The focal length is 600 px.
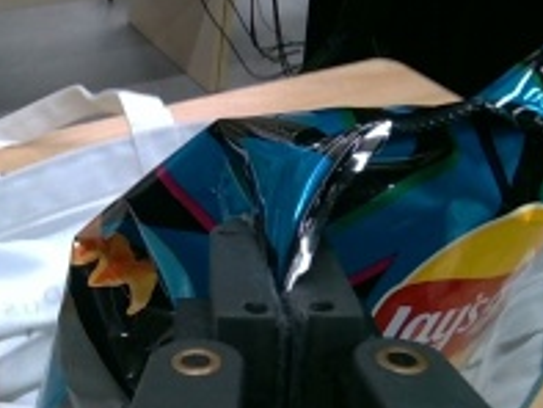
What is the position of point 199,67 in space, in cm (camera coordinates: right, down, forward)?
(-21.3, -39.5, 174.7)

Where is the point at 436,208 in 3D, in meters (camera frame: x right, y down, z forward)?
(0.031, 0.001, 0.120)

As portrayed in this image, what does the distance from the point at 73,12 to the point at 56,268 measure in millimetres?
2030

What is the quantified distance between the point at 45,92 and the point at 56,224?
57.89 inches

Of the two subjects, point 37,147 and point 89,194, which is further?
point 37,147

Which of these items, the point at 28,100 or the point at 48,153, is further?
the point at 28,100

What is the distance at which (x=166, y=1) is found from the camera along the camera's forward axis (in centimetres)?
178.5

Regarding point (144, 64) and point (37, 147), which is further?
point (144, 64)

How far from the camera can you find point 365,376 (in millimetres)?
71

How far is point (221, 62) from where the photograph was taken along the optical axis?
167.1cm

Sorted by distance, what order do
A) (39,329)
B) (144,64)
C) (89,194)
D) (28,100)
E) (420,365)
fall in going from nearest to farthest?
1. (420,365)
2. (39,329)
3. (89,194)
4. (28,100)
5. (144,64)

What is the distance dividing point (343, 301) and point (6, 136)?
41.0 centimetres

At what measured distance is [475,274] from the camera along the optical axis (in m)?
0.131

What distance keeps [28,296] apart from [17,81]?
1.573 m

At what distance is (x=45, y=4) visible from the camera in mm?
1331

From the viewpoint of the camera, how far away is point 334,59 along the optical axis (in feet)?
4.949

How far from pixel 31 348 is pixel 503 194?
0.759ft

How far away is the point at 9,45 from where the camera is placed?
184.0 cm

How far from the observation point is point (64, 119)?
42.4 centimetres

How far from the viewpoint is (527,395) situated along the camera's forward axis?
7.73 inches

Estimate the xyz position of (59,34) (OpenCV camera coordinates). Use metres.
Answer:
(-0.707, -0.564, 1.942)

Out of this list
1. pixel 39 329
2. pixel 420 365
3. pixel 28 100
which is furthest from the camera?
pixel 28 100

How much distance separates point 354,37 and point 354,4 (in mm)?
84
